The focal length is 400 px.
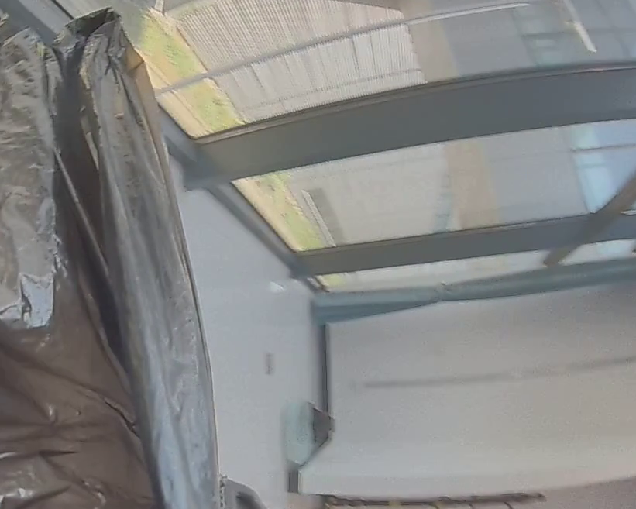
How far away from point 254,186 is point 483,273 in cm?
216.5

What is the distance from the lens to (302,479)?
2482 millimetres

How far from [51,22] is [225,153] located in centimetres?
69.6

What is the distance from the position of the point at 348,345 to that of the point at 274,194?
189.8cm

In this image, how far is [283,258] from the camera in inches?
100.33

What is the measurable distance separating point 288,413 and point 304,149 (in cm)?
185.0

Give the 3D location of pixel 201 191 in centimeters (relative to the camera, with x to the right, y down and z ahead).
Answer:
(-44.1, -24.9, 151.1)

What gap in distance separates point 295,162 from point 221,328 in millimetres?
740

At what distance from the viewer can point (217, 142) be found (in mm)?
1316

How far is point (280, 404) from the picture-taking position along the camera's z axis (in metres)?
2.354

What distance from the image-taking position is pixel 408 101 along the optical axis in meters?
1.239

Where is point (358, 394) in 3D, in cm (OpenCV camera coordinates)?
(36.0, 112.9, 324.9)

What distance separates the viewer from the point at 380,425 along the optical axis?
3.260 meters

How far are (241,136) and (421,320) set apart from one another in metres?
2.490

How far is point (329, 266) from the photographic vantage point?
8.676 ft

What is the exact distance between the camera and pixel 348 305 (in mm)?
3209

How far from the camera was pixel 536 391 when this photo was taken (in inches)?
126.77

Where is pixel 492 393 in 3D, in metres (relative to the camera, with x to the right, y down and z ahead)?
(1.497, 1.111, 3.271)
